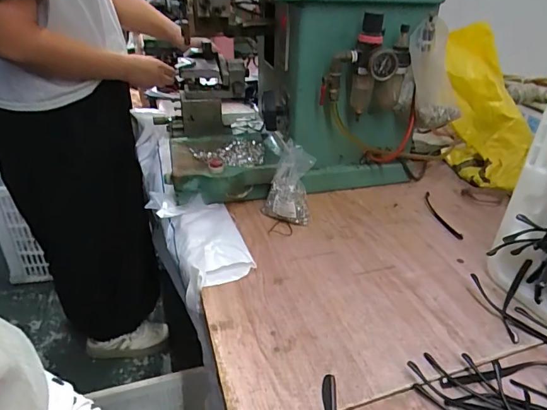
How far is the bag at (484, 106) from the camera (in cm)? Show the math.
Edge pixels: (488, 24), (487, 188)
Physical size ≈ 31.3 cm
Size in pixels = √((488 − 487)² + (188 − 24)²) = 164 px
Focal length ≈ 420 px
Distance from the camera = focal length × physical size / size in pixels = 420 × 31.3 / 164 = 80.2 cm
